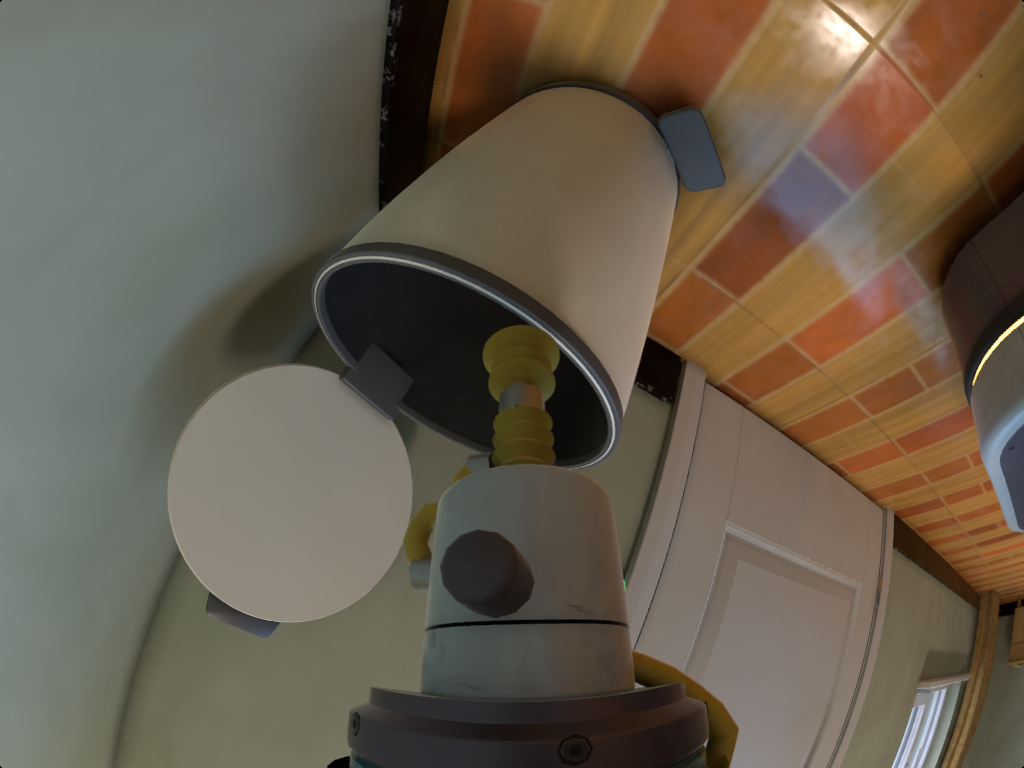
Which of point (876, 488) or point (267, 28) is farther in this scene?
point (876, 488)

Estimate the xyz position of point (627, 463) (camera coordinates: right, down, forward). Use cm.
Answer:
(17.0, 11.7, 54.3)

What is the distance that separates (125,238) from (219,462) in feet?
0.62

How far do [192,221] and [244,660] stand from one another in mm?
483

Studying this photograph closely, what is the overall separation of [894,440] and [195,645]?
1231 millimetres

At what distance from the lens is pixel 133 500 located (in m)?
0.23

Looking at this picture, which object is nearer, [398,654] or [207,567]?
[207,567]

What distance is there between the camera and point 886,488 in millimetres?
624

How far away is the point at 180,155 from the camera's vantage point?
0.16 m

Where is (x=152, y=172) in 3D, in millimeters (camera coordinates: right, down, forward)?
(-236, -139, 145)

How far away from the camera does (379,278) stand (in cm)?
33.2

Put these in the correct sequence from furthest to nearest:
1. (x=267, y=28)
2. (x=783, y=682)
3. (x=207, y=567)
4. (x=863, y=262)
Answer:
1. (x=783, y=682)
2. (x=863, y=262)
3. (x=207, y=567)
4. (x=267, y=28)

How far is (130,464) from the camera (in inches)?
8.83

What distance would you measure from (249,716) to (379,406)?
45.3cm

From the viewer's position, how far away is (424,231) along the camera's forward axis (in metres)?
0.18

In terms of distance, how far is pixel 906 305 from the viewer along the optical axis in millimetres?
325

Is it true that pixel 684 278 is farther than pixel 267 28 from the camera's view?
Yes

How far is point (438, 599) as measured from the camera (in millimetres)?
59

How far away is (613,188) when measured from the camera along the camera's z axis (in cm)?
23.9

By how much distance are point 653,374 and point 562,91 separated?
447 millimetres

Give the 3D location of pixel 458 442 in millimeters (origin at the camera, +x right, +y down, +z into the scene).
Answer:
(-53, 58, 378)

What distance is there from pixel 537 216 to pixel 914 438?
0.88 m

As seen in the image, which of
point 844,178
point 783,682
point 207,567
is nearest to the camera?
point 207,567
